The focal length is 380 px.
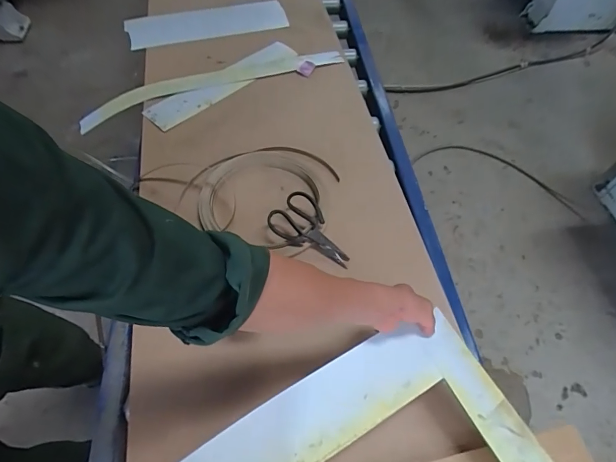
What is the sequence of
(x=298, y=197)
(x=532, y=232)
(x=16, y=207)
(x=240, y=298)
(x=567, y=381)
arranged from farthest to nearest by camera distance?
(x=532, y=232)
(x=567, y=381)
(x=298, y=197)
(x=240, y=298)
(x=16, y=207)

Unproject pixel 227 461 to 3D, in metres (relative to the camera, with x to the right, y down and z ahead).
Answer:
(-0.101, 0.287, 0.470)

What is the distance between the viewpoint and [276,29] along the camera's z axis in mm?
1284

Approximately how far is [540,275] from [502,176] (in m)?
0.48

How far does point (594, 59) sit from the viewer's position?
223.6 cm

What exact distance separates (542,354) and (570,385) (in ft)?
0.39

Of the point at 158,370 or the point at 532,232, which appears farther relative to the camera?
the point at 532,232

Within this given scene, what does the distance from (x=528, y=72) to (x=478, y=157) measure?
78.6 centimetres

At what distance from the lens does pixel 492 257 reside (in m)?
1.54

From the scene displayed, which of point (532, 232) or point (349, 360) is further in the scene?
point (532, 232)

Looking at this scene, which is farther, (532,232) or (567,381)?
(532,232)

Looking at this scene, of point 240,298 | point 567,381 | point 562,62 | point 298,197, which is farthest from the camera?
point 562,62

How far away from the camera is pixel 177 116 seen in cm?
103.8

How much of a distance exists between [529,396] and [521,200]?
32.17 inches

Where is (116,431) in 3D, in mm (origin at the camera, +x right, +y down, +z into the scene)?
(-324, 340, 639)

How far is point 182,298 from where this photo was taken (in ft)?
1.01

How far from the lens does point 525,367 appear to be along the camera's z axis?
50.79 inches

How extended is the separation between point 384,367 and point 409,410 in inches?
4.97

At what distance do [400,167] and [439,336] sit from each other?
515mm

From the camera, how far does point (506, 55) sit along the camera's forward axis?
2.33 m

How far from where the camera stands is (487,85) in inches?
81.88

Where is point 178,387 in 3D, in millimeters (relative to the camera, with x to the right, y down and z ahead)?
(-223, 270, 651)

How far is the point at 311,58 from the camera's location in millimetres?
1148
